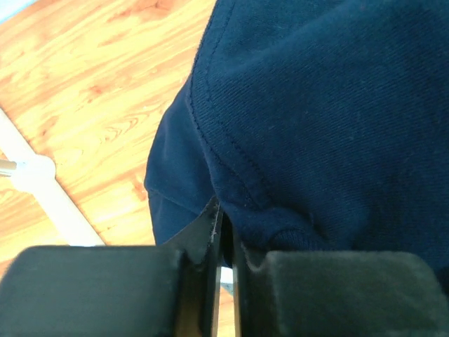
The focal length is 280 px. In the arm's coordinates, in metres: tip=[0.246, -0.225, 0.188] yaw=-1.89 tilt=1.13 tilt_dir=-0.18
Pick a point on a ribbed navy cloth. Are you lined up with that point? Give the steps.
Ribbed navy cloth: at (307, 117)
Where the gripper would land if it went straight down: (272, 223)
Offset right in the image ~ 0.044 m
Offset up in the image ~ 0.020 m
Image right, in the arm's axes = (cos(yaw), sin(yaw)) = (cos(-1.89), sin(-1.89)) = (-0.314, -0.949)
Image up, in the arm's axes = (-sin(yaw), cos(yaw)) = (0.949, -0.314)
Move = offset right * image right + offset up * image up = 0.044 * (-0.314, -0.949) + 0.020 * (0.949, -0.314) = (0.005, -0.048) m
New position = tip + move = (0.246, -0.225) + (0.005, -0.048) = (0.251, -0.273) m
Length of the move = sqrt(0.005**2 + (-0.048)**2) = 0.048 m
Lined up (within 0.02 m)? 0.048 >= 0.02, so no
